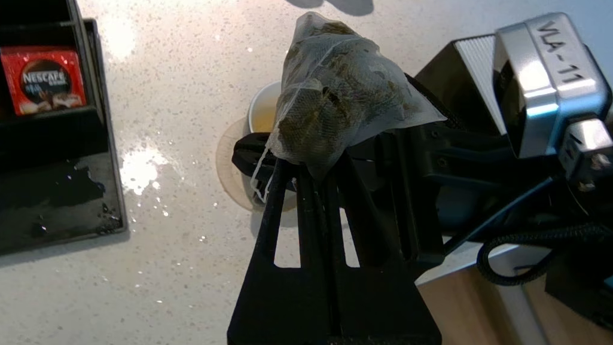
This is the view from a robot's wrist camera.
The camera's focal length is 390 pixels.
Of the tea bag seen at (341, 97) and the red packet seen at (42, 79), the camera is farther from the red packet.
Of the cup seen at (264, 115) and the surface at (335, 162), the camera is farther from the cup seen at (264, 115).
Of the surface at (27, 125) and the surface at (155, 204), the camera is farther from the surface at (155, 204).
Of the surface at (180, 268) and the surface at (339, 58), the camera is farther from the surface at (180, 268).
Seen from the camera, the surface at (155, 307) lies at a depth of thirty-six centimetres.
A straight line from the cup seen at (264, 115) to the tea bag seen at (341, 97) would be twenty-seven centimetres long.
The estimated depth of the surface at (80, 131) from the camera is thirty-six centimetres.
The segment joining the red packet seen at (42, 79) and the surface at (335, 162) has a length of thirty-five centimetres.
